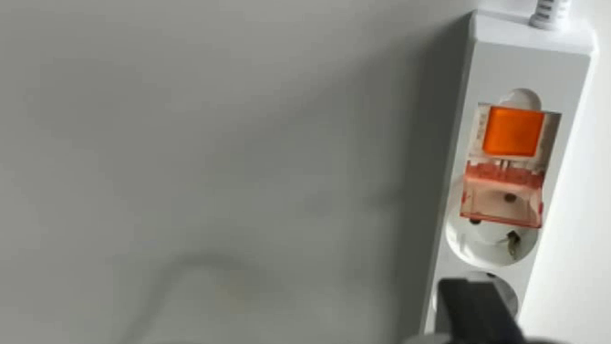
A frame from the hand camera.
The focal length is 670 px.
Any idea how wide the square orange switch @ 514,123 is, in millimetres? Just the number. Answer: 22
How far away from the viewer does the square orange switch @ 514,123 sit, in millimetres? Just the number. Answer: 275
